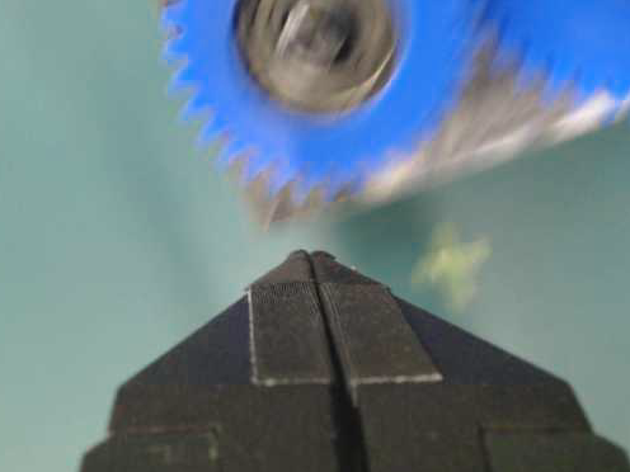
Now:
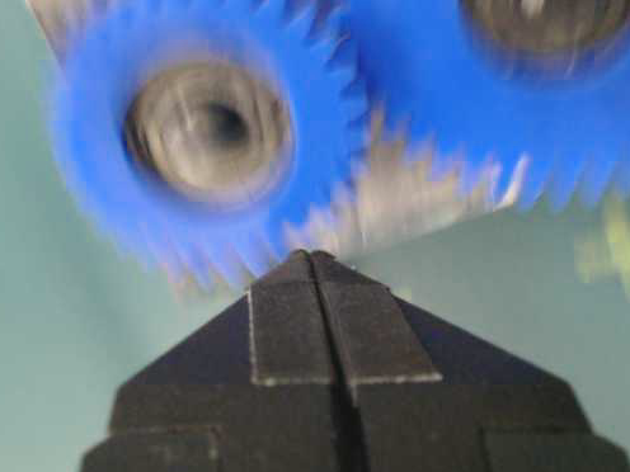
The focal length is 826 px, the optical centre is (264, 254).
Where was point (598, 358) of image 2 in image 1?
out of view
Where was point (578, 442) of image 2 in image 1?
on the gripper
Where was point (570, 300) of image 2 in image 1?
out of view
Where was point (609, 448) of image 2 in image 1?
on the gripper
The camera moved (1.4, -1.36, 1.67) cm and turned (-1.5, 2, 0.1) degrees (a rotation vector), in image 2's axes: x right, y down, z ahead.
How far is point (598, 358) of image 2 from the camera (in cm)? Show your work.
Match in image 1: out of view, so can't triangulate
Depth by eye ≈ 24.2 cm
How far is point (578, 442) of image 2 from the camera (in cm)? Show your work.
Match in image 1: it moves with the camera, so can't triangulate
Depth by eye ≈ 8.5 cm
